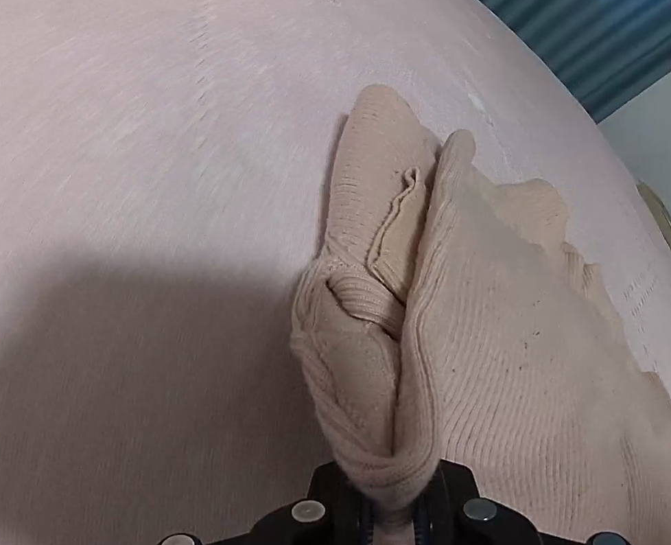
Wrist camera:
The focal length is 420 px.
Q1. Point x=38, y=184 and point x=654, y=127: which of them is farther from the lens?
1: point x=38, y=184 2: point x=654, y=127
A1. 2

Q2. How far back from the lens is the pink bedspread at x=87, y=153?
1: 14.0 cm 2: 21.1 cm 3: 9.2 cm 4: 6.1 cm
A2. 1

Q3. How far would I have to move to get from the pink bedspread at x=87, y=153 to point x=492, y=163 in a straight line?
1: 19.5 cm 2: 33.4 cm
A3. 2

Q4. Check which of point x=395, y=23 and point x=168, y=224 is farther from the camera.
1: point x=395, y=23 2: point x=168, y=224
A4. 1

Q5. Point x=492, y=163 is less than 20 cm from camera, true?
1: No 2: Yes
A5. 1

Q6. How far is point x=311, y=84 from where the picture was taken?
1: 14.0 cm 2: 25.3 cm
A6. 2

Q7. Estimate how far from the lens point x=101, y=462 is.
1: 9.4 cm 2: 5.4 cm
A7. 1

